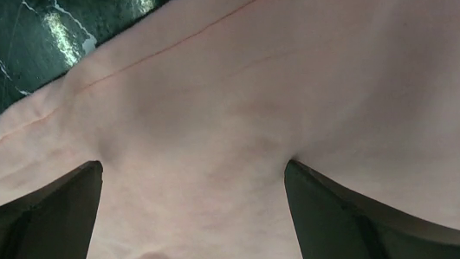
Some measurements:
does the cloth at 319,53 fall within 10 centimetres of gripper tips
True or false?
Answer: true
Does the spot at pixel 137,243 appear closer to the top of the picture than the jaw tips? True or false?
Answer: false
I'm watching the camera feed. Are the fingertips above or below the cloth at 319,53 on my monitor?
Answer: below
